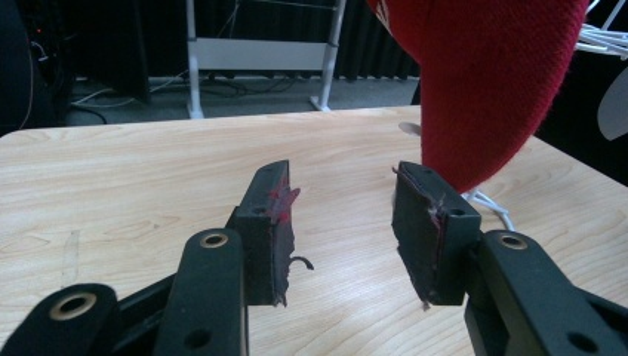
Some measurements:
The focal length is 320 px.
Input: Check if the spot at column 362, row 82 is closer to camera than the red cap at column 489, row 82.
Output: no
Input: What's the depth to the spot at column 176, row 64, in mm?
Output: 1922 mm
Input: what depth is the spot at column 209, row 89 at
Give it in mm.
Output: 1975 mm
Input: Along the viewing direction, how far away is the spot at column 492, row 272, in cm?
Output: 6.2 cm
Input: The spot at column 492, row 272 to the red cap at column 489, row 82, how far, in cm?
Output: 6.7 cm
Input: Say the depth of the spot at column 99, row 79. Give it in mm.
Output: 1583 mm
